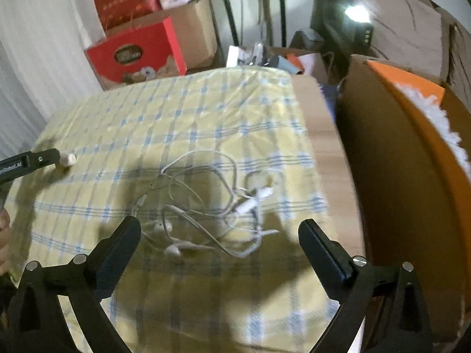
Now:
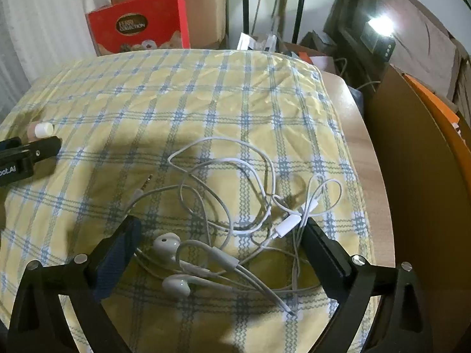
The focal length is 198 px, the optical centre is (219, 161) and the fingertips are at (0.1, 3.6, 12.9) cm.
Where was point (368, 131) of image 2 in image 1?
[336, 122]
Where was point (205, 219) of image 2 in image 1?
[189, 209]
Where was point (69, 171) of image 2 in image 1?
[93, 188]
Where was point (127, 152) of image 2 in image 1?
[135, 169]
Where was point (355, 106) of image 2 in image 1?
[324, 102]
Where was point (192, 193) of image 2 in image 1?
[180, 192]
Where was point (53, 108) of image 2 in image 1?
[73, 140]
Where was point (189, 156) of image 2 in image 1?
[178, 166]
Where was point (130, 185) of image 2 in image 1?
[138, 192]
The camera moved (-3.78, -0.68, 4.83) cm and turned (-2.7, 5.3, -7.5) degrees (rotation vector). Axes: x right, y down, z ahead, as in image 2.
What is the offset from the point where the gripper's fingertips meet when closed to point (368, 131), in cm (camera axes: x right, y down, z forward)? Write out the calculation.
Same point in image 1: (336, 122)
Lens distortion: too large to triangulate
Estimated depth ≈ 21.5 cm
Right of the camera ≈ 20.7 cm
Down from the camera ≈ -4.3 cm
Offset = (right, down, depth) − fingertips = (20.7, -4.3, 21.5) − (0.1, 3.6, 12.9) = (20.6, -7.9, 8.6) cm
Between the fingers? no
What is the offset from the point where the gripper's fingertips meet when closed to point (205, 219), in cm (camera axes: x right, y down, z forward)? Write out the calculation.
Same point in image 1: (189, 209)
Lens distortion: small
Corrected for the turn = (189, 209) rotated by (2.7, -5.3, 7.5) degrees = (165, 195)
Parallax in x = 165 − 205 = -40 px
Pixels from centre = 165 − 219 = -54 px
Depth = (focal length × move right − pixels from centre × move ahead) ÷ parallax = (198 × (-3.78) − (-54) × 4.83) ÷ (-40) = (-748.44 − (-260.82)) ÷ (-40) = -487.62 ÷ (-40) = 12.2 cm
Right of the camera = (x − centre x) × depth ÷ focal length = (205 − 219) × 12.2 ÷ 198 = -0.9 cm
Down from the camera = (y − centre y) × depth ÷ focal length = (219 − 161) × 12.2 ÷ 198 = 3.6 cm
Offset = (right, down, depth) − fingertips = (-0.9, 3.6, 12.2) − (0.1, 3.6, 12.9) = (-1.0, 0.0, -0.7) cm
Between the fingers? yes
